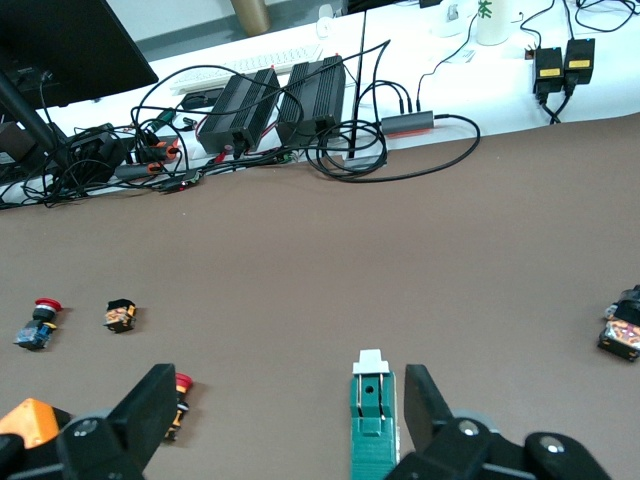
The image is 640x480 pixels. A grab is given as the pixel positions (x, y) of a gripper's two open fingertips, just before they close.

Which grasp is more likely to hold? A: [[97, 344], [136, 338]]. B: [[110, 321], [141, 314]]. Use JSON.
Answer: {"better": "B", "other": "misses"}

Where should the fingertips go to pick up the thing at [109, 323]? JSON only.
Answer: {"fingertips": [[103, 327], [148, 313]]}

